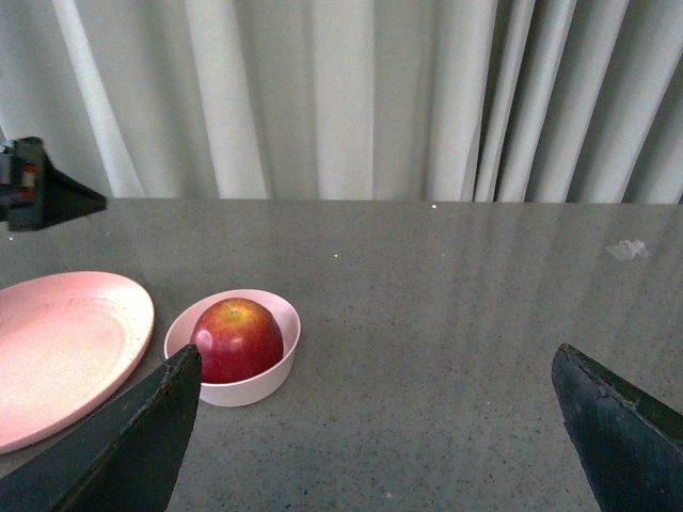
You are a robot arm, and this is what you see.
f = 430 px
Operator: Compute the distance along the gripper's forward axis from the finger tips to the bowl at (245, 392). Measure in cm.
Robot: 17.8 cm
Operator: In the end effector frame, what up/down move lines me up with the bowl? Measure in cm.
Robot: 20.5 cm down
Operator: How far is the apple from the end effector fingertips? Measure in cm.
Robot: 27.1 cm
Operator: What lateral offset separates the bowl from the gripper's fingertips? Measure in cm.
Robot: 8.9 cm left
